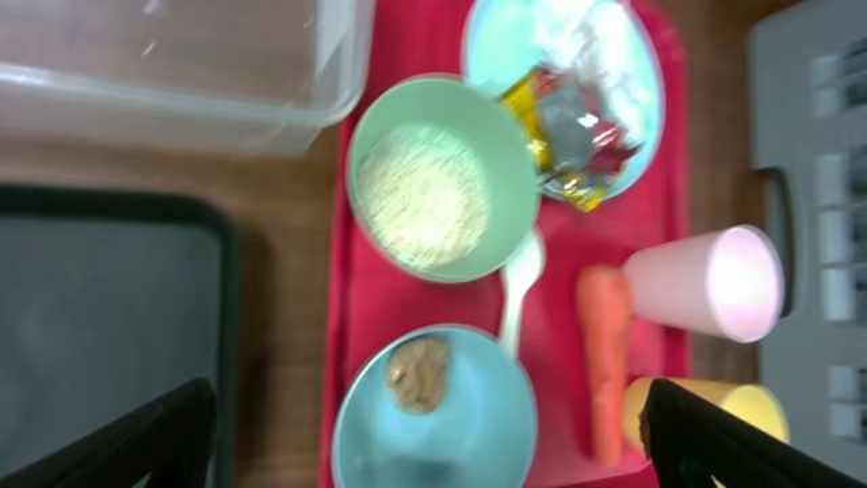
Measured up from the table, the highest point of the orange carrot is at 1.5 in.
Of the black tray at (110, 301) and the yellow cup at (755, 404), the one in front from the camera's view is the black tray.
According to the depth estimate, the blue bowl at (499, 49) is 12.8 in from the camera.
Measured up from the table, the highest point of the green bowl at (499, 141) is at 1.9 in.
